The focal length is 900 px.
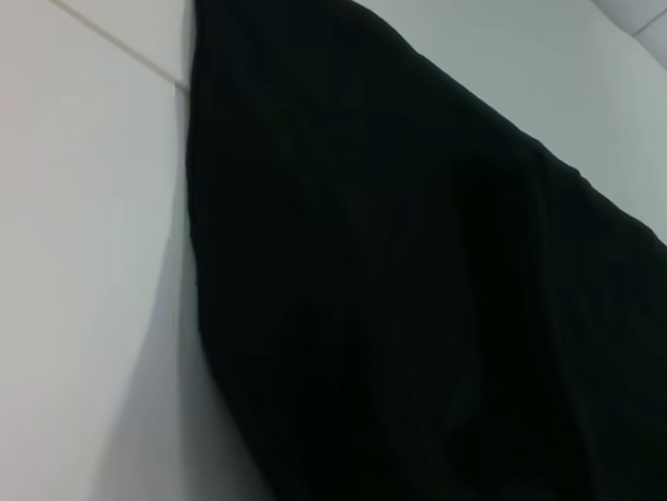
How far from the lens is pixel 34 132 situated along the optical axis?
26.1 centimetres

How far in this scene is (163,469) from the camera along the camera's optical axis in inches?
8.90

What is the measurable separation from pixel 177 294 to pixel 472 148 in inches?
9.22

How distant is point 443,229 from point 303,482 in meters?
0.173

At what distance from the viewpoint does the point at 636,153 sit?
73.0 cm

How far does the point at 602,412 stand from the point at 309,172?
0.606 feet

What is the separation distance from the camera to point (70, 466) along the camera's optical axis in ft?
0.683

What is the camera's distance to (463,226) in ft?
1.350

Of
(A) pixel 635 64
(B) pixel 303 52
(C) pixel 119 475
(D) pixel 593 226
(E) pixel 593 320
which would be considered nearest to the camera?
(C) pixel 119 475

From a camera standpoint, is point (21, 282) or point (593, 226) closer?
point (21, 282)

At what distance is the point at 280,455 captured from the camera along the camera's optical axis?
0.250m

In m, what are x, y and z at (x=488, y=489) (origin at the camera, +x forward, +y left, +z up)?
(0.312, -0.054, -0.083)

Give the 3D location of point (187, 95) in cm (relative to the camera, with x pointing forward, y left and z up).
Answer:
(32.6, 5.2, 5.5)

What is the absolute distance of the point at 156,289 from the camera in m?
0.260

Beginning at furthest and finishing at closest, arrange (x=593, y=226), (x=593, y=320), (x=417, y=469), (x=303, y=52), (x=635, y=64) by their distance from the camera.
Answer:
(x=635, y=64)
(x=593, y=226)
(x=593, y=320)
(x=303, y=52)
(x=417, y=469)

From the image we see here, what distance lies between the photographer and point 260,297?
28.1 centimetres

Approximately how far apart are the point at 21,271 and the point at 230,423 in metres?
0.069

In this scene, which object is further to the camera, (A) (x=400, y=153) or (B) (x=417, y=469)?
(A) (x=400, y=153)

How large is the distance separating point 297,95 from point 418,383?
0.427ft

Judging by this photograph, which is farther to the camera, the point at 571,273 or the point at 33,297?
the point at 571,273

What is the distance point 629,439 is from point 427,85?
0.199 meters

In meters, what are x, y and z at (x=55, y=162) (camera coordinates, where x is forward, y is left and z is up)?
(0.261, 0.079, 0.025)

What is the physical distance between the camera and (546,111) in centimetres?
61.6
